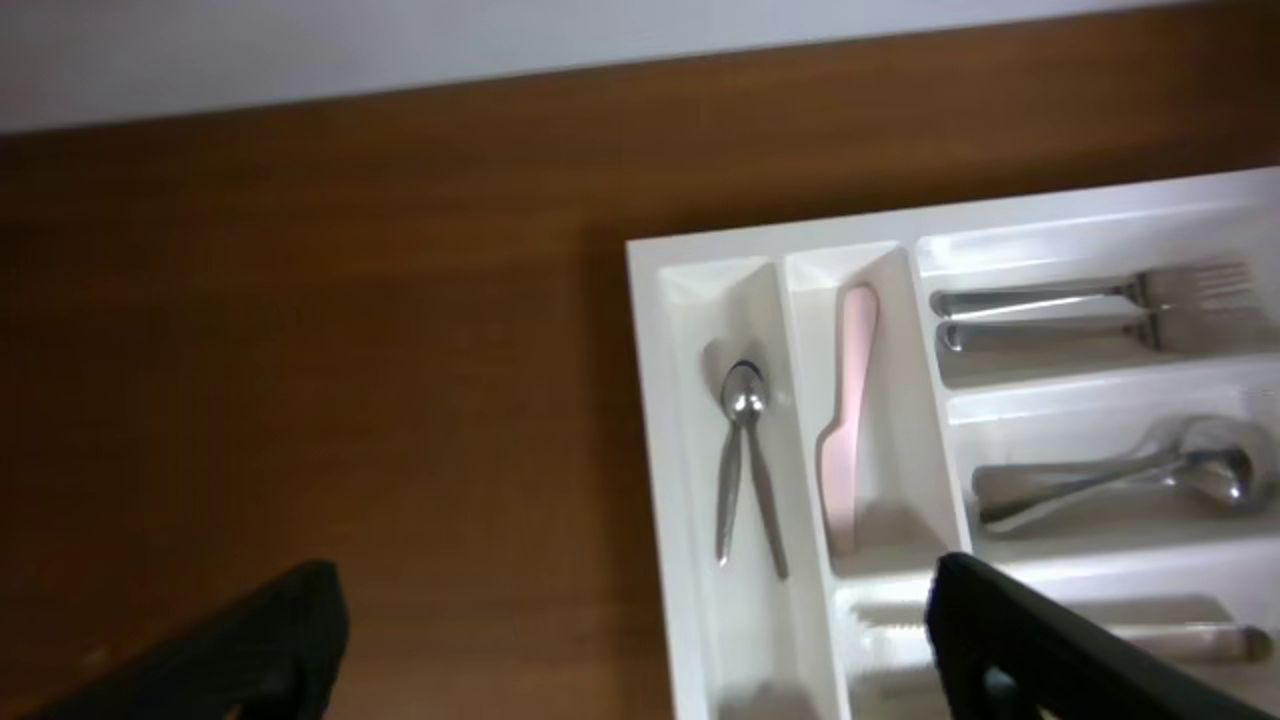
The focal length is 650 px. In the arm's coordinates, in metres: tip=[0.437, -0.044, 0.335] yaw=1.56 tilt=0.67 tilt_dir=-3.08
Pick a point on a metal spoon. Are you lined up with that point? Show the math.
Metal spoon: pixel (745, 391)
Where the gripper would land if it went straight down: (669, 523)
Offset right in the image ≈ 0.049 m
Offset up in the image ≈ 0.084 m
Image right, in the arm's axes = (cos(yaw), sin(yaw)) = (cos(1.56), sin(1.56)) = (0.011, 1.000)
Image up, in the arm's axes = (-sin(yaw), cos(yaw)) = (-1.000, 0.011)
Move = offset right * image right + offset up * image up = 0.049 * (0.011, 1.000) + 0.084 * (-1.000, 0.011) = (-0.083, 0.050) m
Target = tip + move = (0.437, -0.044) + (-0.083, 0.050) = (0.354, 0.006) m
Length of the move = sqrt((-0.083)^2 + 0.050^2) = 0.097 m
Lined up (within 0.02 m)? 0.097 >= 0.02, so no
